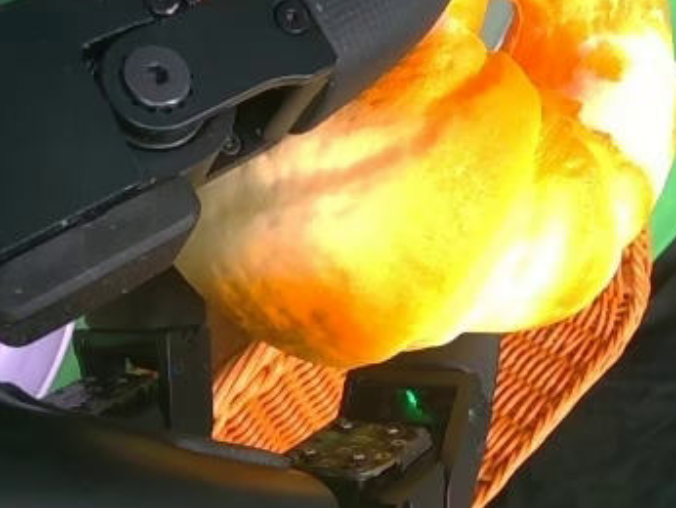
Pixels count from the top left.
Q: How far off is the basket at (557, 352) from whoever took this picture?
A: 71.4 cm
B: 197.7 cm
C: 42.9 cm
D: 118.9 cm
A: C: 42.9 cm
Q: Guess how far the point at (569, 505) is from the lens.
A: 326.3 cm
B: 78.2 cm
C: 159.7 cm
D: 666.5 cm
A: B: 78.2 cm
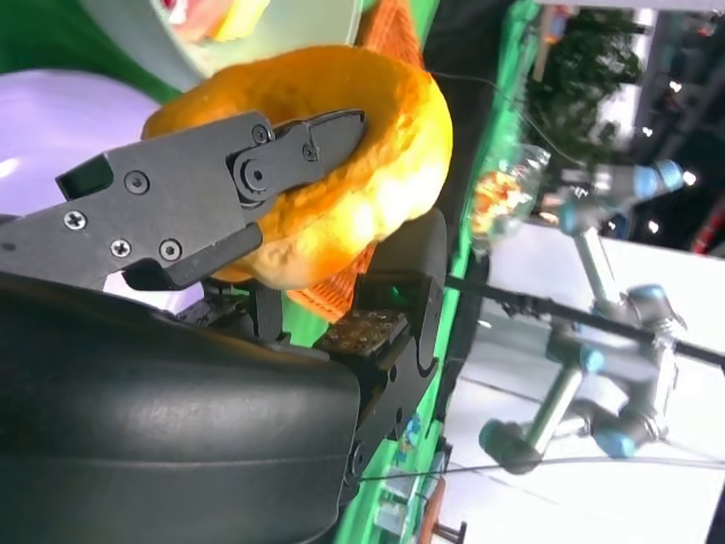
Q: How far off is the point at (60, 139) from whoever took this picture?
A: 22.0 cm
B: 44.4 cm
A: A: 22.0 cm
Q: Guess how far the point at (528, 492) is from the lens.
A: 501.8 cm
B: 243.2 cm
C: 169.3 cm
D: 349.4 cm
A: C: 169.3 cm
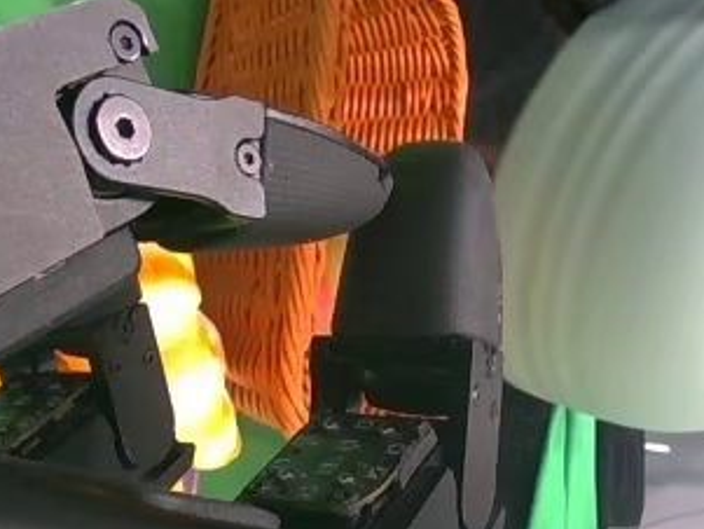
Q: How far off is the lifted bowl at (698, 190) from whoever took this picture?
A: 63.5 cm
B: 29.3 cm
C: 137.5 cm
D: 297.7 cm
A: B: 29.3 cm
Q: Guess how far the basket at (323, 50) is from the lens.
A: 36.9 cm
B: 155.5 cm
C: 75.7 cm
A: A: 36.9 cm
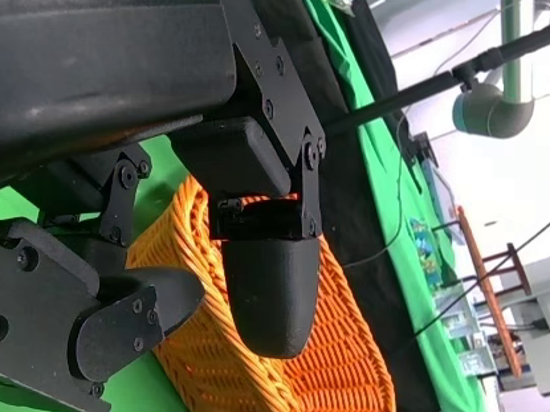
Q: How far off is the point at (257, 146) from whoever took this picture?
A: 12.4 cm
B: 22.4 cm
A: A: 12.4 cm
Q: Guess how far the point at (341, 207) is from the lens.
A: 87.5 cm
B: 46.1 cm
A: A: 87.5 cm
